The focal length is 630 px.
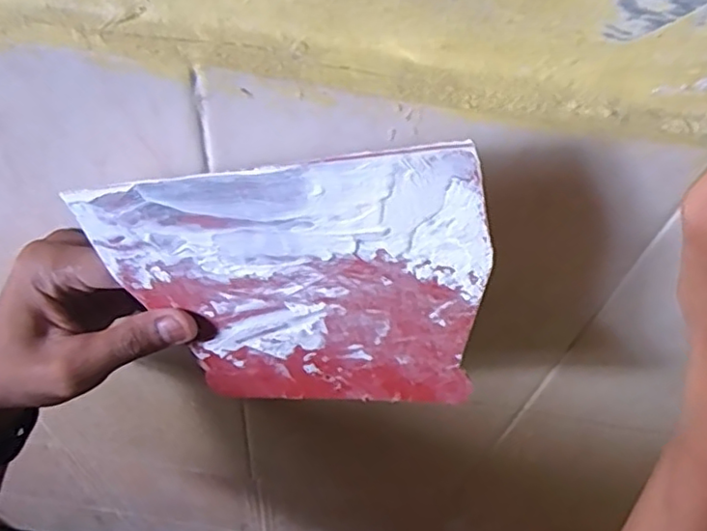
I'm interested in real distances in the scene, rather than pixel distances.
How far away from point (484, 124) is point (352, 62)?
0.055 meters

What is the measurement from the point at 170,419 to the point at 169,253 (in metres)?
0.308

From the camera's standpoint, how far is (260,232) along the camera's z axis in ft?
0.850

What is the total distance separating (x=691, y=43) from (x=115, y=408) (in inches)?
19.22

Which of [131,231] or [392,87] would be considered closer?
[392,87]

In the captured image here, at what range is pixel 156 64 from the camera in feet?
0.785

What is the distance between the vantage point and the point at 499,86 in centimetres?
23.4

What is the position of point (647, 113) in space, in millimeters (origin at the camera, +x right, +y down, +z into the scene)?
(108, -56, 235)

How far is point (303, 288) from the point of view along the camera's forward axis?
0.273 meters

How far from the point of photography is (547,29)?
0.218 m

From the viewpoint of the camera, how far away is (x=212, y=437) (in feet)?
1.861

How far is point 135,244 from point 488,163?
6.14 inches

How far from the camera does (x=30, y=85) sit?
0.830 feet

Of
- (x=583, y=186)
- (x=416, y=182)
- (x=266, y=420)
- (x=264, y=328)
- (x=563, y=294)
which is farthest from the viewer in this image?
(x=266, y=420)

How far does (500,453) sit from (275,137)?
1.162 ft

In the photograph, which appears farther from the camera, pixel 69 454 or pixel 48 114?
pixel 69 454

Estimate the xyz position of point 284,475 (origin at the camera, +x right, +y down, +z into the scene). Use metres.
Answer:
(-0.070, 0.213, 0.636)

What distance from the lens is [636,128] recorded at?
0.236 metres

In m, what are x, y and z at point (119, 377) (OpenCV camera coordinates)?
(-0.176, 0.084, 0.472)

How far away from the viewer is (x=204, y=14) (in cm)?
23.0

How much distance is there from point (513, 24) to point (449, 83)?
3.0cm

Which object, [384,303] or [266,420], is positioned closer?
[384,303]

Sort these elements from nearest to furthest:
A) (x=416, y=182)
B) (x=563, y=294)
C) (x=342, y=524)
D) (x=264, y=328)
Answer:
(x=416, y=182) < (x=264, y=328) < (x=563, y=294) < (x=342, y=524)
